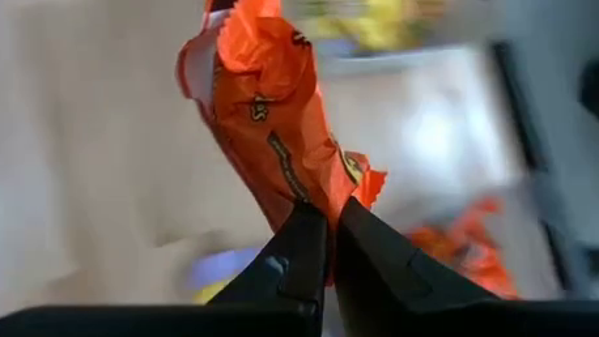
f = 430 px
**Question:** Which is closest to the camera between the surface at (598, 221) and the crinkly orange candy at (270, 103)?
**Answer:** The crinkly orange candy at (270, 103).

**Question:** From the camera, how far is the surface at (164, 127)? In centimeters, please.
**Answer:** 26.5 cm.

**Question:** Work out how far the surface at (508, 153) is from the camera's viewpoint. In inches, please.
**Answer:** 16.5 in.

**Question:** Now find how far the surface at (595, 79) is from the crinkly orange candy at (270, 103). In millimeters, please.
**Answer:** 2509 mm.

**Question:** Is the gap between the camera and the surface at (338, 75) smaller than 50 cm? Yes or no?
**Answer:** Yes.

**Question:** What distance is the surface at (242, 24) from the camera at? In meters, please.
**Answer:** 0.105 m.

